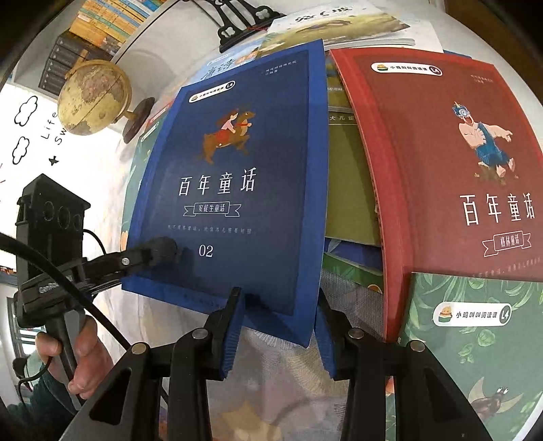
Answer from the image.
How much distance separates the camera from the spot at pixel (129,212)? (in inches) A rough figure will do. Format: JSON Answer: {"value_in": 10}
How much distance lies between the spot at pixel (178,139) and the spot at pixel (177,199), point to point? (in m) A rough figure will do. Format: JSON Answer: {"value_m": 0.07}
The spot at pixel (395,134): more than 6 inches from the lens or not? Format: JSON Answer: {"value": false}
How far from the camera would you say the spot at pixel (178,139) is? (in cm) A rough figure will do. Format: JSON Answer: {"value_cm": 18}
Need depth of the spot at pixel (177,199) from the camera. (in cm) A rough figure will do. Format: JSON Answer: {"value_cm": 16}
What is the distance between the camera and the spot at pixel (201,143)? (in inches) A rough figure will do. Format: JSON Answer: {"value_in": 7}
